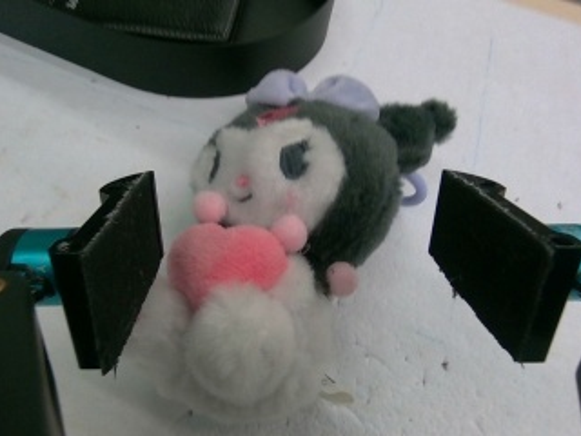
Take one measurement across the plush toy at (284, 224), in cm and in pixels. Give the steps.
True size ≈ 11.6 cm
Opposite edges: (188, 406), (360, 82)
Size in the image = √((360 - 188)² + (406 - 82)²) = 367 px
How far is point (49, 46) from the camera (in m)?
0.193
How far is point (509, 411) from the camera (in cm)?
12.9
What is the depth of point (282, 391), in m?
0.091
